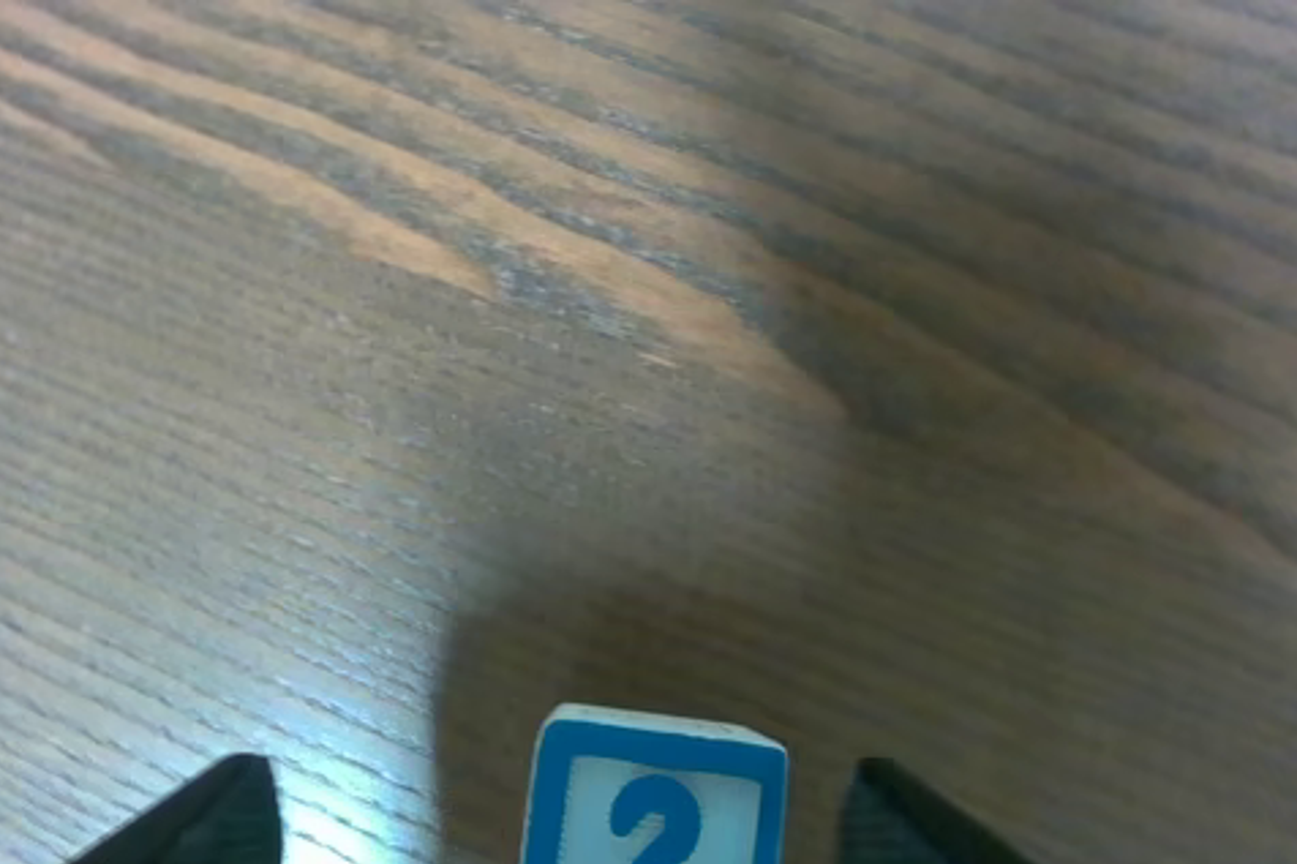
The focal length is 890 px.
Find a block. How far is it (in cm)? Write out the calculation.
Location: (658, 791)
Edges: (526, 837), (781, 863)
Span in pixels = √((781 - 526)² + (863 - 837)²) = 256 px
Actual span ≈ 2.9 cm
Depth = focal length × actual span / span in pixels = 890 × 2.9 / 256 = 10.1 cm
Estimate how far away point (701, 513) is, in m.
0.141
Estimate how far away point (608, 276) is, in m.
0.149
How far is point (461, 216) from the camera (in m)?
0.152
